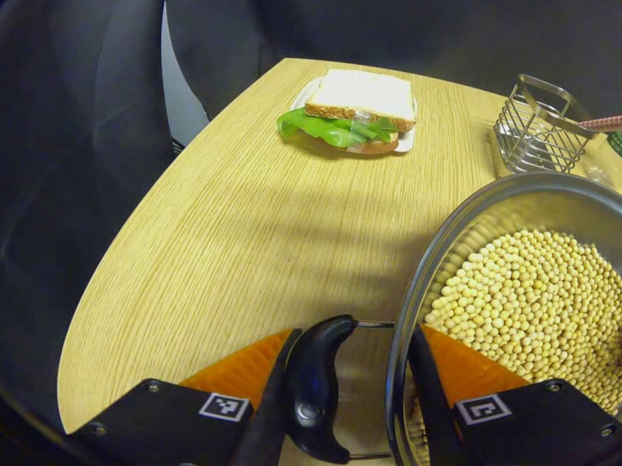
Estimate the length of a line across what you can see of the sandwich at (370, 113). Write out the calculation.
Physical size ≈ 10.5 cm
Edges: (304, 102), (415, 121)
Size in the image = sqrt((415 - 304)^2 + (121 - 102)^2) = 113 px
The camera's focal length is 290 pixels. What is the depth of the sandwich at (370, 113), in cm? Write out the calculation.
Distance = focal length * physical size / size in the image = 290 * 10.5 / 113 = 26.9 cm
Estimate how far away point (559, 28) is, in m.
0.275
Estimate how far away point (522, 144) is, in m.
0.248
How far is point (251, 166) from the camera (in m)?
0.262
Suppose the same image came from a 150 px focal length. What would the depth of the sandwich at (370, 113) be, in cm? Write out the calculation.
Distance = focal length * physical size / size in the image = 150 * 10.5 / 113 = 13.9 cm
